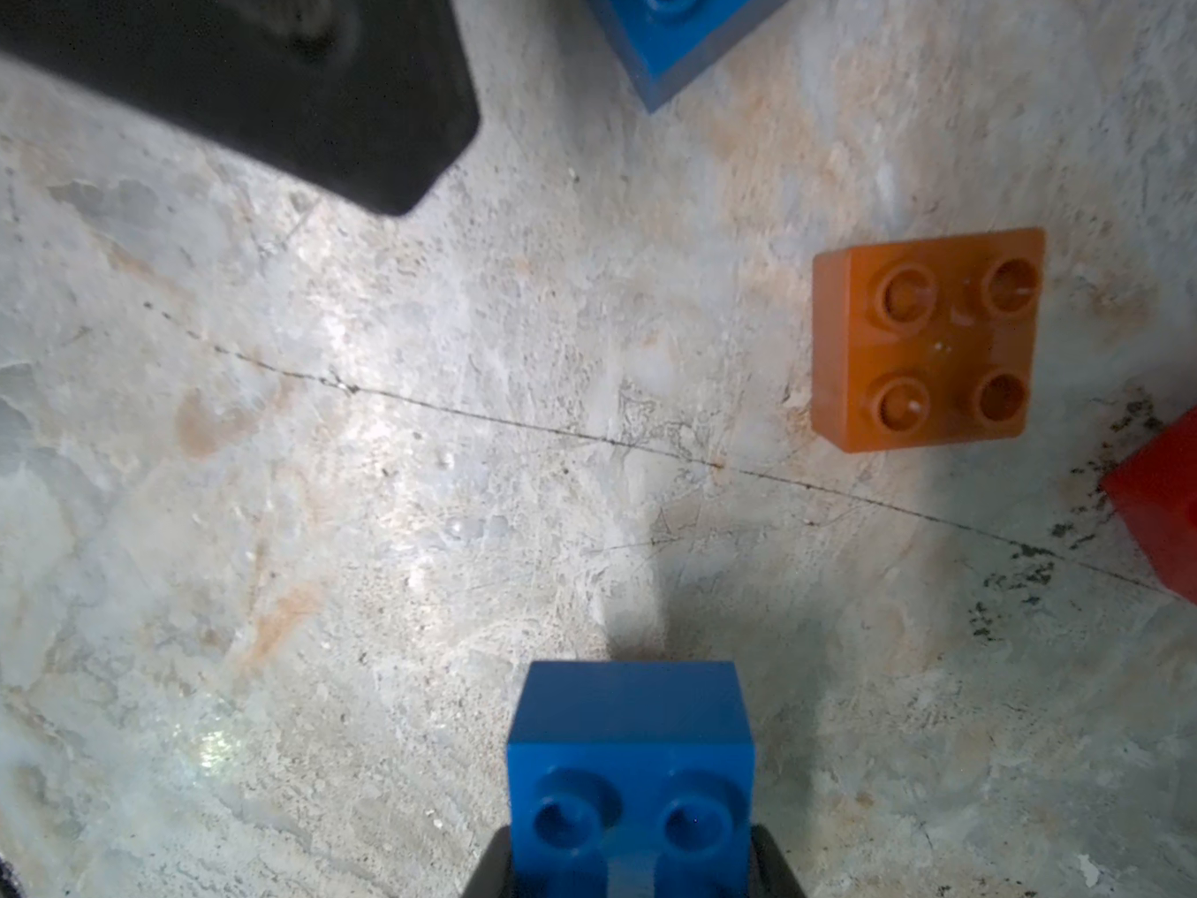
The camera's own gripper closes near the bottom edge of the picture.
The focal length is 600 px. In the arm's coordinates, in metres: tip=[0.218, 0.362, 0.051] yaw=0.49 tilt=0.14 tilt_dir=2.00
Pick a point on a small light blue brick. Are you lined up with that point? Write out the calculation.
Small light blue brick: at (669, 34)
Spot straight below the gripper: (621, 860)
Gap right in the image ≈ 0.006 m
Gap up in the image ≈ 0.113 m
Image right, in the arm's axes = (cos(yaw), sin(yaw)) = (cos(0.49), sin(0.49)) = (0.882, 0.471)
Image up, in the arm's axes = (-sin(yaw), cos(yaw)) = (-0.471, 0.882)
Move = gap right * image right + gap up * image up = 0.006 * (0.882, 0.471) + 0.113 * (-0.471, 0.882) = (-0.048, 0.102) m
Target = tip + move = (0.218, 0.362) + (-0.048, 0.102) = (0.170, 0.464) m
Length of the move = sqrt((-0.048)^2 + 0.102^2) = 0.113 m
Lined up (within 0.02 m)? 0.113 >= 0.02, so no
